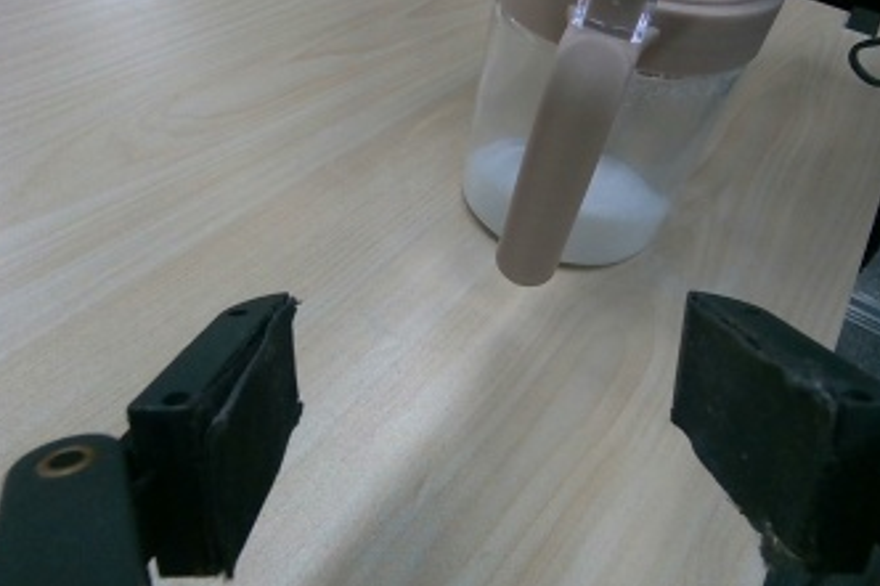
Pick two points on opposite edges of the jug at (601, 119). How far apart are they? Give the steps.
Real span ≈ 7.3 cm
Endpoints: (479, 100), (707, 136)
Span in pixels = √((707 - 479)² + (136 - 100)²) = 231 px
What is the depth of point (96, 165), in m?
0.213
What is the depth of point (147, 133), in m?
0.230
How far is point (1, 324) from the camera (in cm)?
16.3
